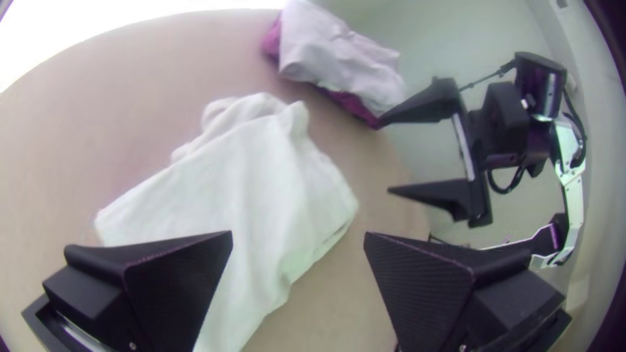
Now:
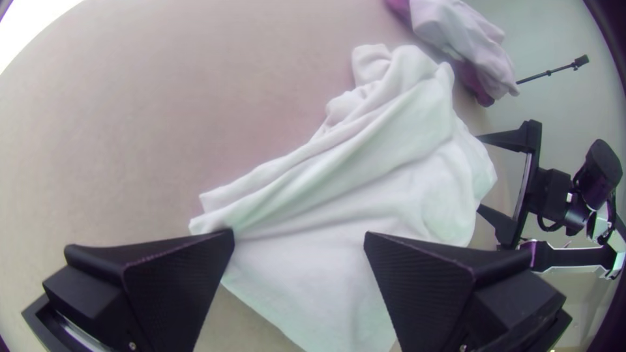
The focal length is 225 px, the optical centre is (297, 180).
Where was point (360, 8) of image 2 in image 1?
[226, 63]
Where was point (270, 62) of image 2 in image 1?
[134, 127]
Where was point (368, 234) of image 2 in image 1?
on the gripper
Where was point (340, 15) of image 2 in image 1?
[201, 75]
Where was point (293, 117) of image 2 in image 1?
[145, 167]
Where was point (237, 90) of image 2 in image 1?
[111, 151]
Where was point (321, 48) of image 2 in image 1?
[174, 110]
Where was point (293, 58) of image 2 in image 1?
[151, 122]
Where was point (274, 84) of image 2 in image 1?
[134, 144]
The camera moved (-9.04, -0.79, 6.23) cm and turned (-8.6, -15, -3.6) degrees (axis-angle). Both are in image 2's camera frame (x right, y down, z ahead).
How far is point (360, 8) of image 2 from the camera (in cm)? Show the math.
Same point in image 1: (226, 63)
Lens distortion: too large to triangulate
Depth ≈ 19.8 cm
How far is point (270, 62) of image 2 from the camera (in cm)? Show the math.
Same point in image 1: (134, 127)
Lens distortion: too large to triangulate
Depth ≈ 14.2 cm
